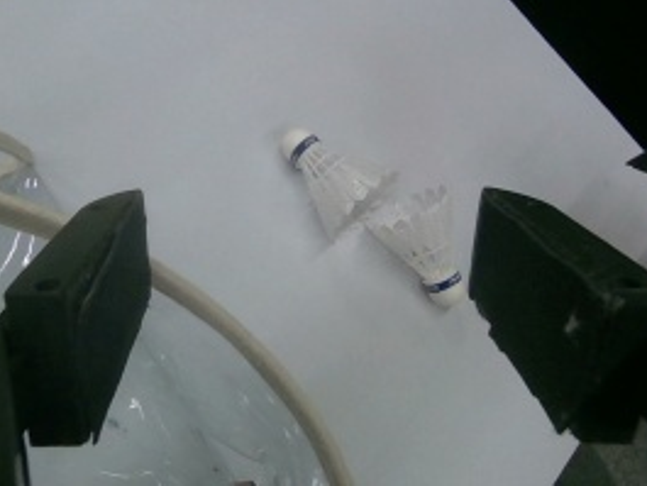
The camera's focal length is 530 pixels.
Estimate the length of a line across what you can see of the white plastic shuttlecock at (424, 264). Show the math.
Real span ≈ 8.2 cm
Opposite edges: (404, 200), (438, 305)
Apparent span = √((438 − 404)² + (305 − 200)²) = 110 px
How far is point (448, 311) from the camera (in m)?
0.384
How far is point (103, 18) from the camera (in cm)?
37.4
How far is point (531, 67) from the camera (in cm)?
52.8
